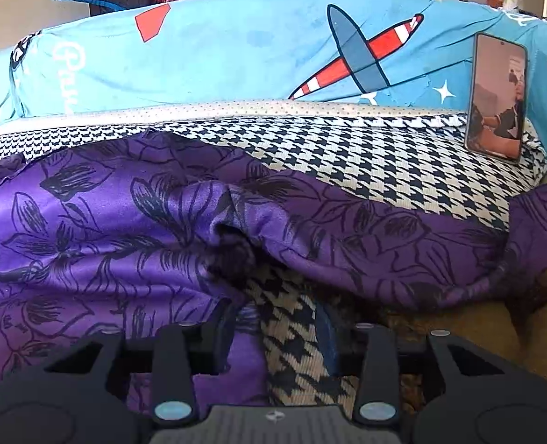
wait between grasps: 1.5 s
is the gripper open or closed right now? the gripper is open, with a gap between its two fingers.
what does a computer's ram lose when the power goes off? the data stored in it
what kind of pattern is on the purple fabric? black leaf and flower outlines
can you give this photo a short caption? gripper above purple patterned fabric
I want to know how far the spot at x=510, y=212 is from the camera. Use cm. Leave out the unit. 19.6
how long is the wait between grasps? the wait between grasps is 1.5 seconds.
